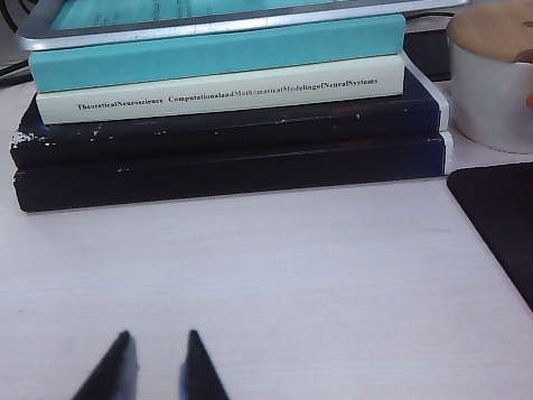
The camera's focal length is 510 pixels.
Tell me the distance from the viewpoint to the white cup seen at (x=503, y=81).
~13.3 inches

Left or right: which way must the jaws travel to line up with the white cup seen at (x=503, y=81)?
right

